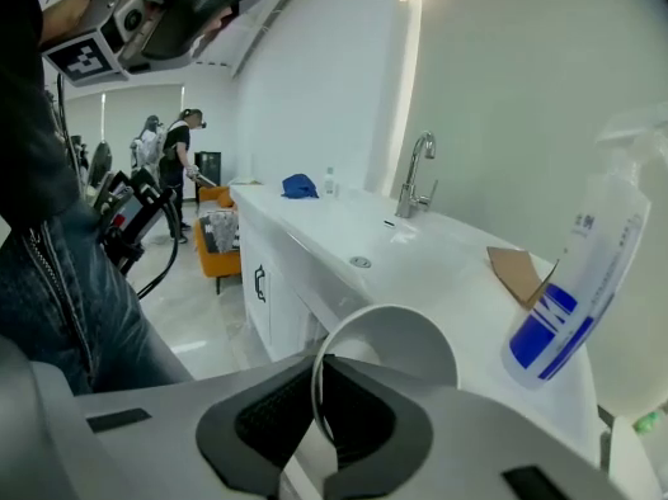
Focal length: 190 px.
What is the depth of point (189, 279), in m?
1.375
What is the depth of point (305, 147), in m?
1.143
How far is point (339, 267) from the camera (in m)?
0.213
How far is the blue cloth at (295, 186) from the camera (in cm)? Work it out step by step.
True size ≈ 13.5 cm
Opposite edges: (283, 186), (315, 186)
Apparent size = 315 − 283 = 32 px
Distance from the camera = focal length × true size / apparent size = 190 × 13.5 / 32 = 80.2 cm
